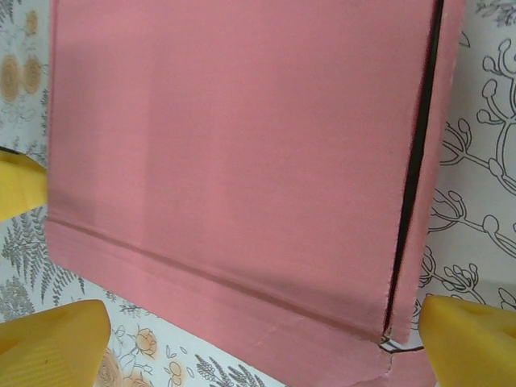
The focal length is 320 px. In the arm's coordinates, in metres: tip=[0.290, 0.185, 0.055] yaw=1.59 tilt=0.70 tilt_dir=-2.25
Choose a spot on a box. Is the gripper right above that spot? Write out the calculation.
Box: pixel (235, 146)
Where the gripper would land: (285, 300)
Error right in the picture ≈ -0.018 m
Error up in the picture ≈ 0.052 m
Picture right, in the arm's axes = (cos(yaw), sin(yaw)) = (cos(1.59), sin(1.59)) = (-0.019, 1.000)
Picture up, in the arm's axes = (-sin(yaw), cos(yaw)) = (-1.000, -0.019)
Move = error right × picture right + error up × picture up = -0.018 × (-0.019, 1.000) + 0.052 × (-1.000, -0.019) = (-0.052, -0.019) m
New position = tip + move = (0.290, 0.185) + (-0.052, -0.019) = (0.238, 0.166) m
Distance to move = √((-0.052)² + (-0.019)²) = 0.055 m
Lined up (within 0.02 m)? 0.055 ≥ 0.02, so no
